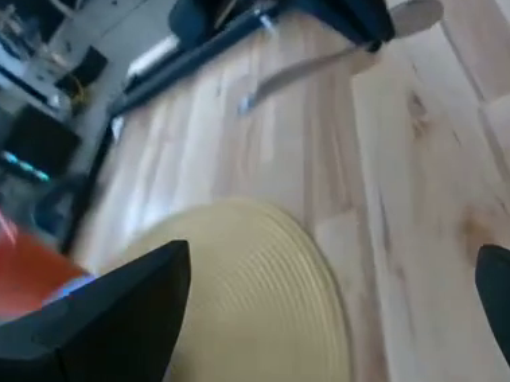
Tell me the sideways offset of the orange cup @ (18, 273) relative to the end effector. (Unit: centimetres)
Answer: From here, 25.8cm to the left.
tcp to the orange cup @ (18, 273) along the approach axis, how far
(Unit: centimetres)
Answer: Estimated 22.9cm.
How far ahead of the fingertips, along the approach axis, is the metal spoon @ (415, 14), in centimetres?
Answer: Approximately 18.8cm.
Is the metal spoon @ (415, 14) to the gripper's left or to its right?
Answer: Right, that's it.
